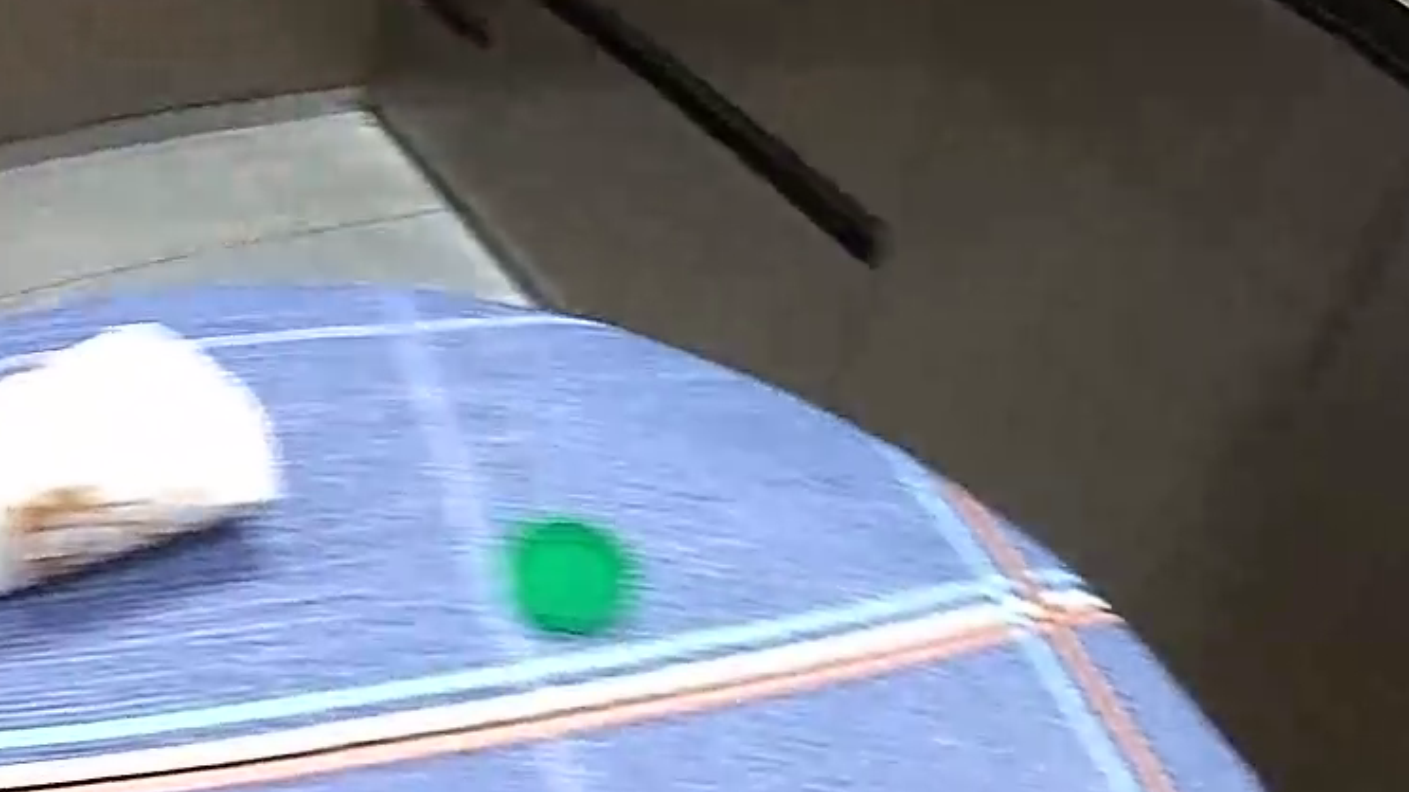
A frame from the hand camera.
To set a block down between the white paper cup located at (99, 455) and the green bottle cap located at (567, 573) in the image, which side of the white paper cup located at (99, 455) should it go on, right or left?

Right.

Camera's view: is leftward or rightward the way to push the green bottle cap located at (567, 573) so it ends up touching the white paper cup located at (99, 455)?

Leftward.

